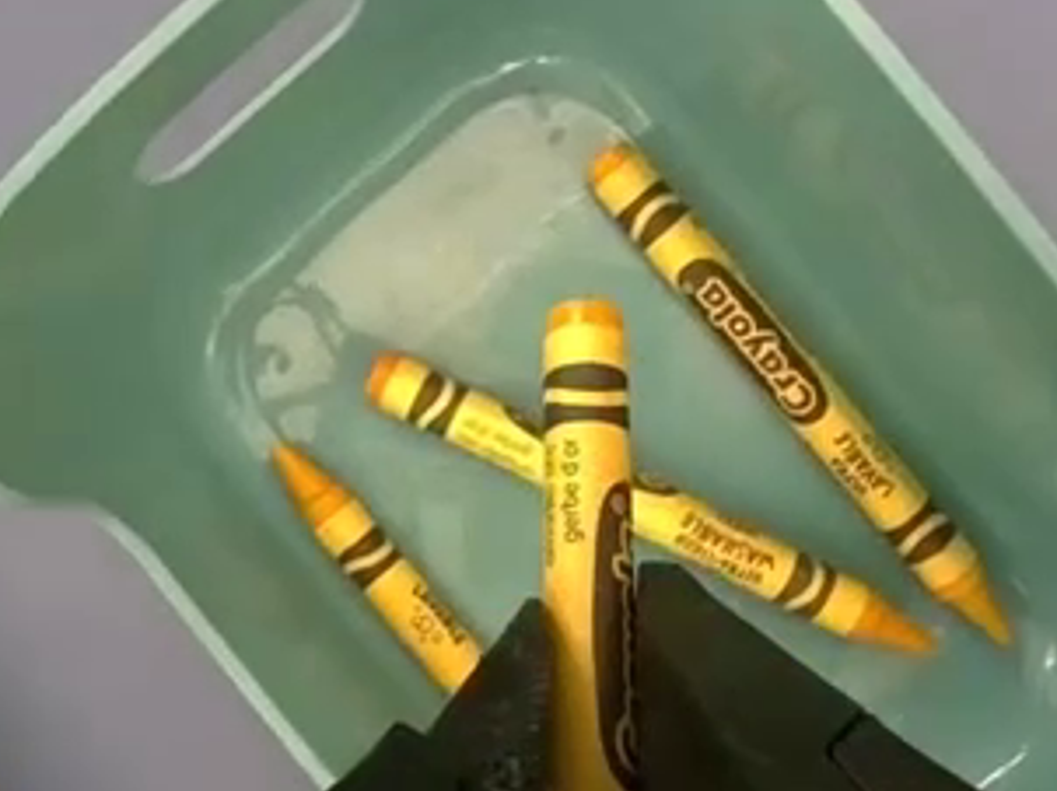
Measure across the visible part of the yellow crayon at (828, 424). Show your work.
Real size ≈ 9.4 cm
Endpoints: (600, 154), (1009, 638)
Size in pixels = √((1009 − 600)² + (638 − 154)²) = 634 px
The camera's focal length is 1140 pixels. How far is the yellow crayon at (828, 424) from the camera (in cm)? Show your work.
Depth = focal length × real size ÷ size in pixels = 1140 × 9.4 ÷ 634 = 16.9 cm
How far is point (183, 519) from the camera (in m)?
0.17
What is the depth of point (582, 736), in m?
0.09
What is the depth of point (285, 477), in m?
0.18
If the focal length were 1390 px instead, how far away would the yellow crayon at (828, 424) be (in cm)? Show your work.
Depth = focal length × real size ÷ size in pixels = 1390 × 9.4 ÷ 634 = 20.6 cm
